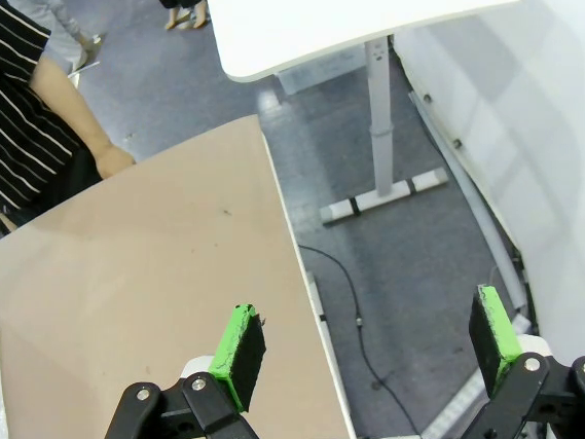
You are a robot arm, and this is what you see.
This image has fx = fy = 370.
Find the distance between the surface at (297, 162) and the camera. I need it in m. Roughly is fine.
It's roughly 1.5 m from the lens.
What distance is the surface at (456, 220) from the camera at in m? Roughly is fine.
Roughly 1.3 m.
how far away is the surface at (227, 364) from the camera in this shot
I need it in m. Roughly is fine.
0.1 m from the camera.
Please determine how far apart the surface at (448, 192) and the surface at (469, 197) are. I need it in m. Roughly is fine.
Somewhere around 0.1 m.
Of the surface at (192, 78) and the surface at (143, 261), which has the smaller depth?
The surface at (143, 261) is closer.
